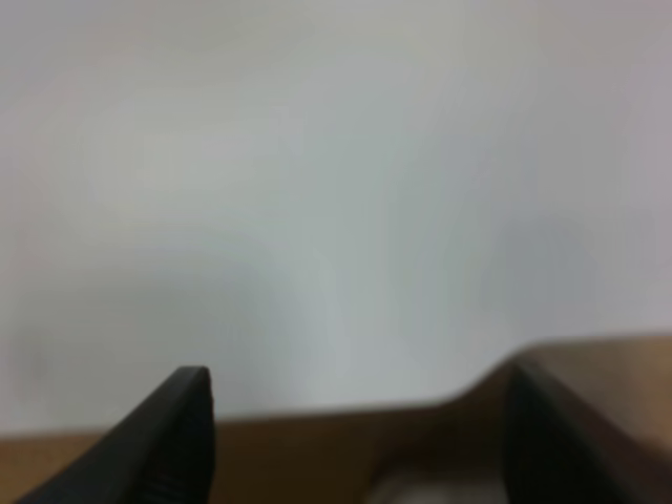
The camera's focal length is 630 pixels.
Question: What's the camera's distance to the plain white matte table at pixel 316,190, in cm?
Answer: 30.6 cm, roughly.

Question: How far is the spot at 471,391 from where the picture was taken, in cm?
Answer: Roughly 30.1 cm from the viewpoint.

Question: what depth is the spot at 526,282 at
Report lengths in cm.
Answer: Depth: 30.7 cm.

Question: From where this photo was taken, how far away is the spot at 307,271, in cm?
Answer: It's about 30.4 cm away.

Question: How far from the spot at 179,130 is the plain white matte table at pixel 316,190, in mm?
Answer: Just about 70 mm.

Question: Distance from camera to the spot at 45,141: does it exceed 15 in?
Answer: no

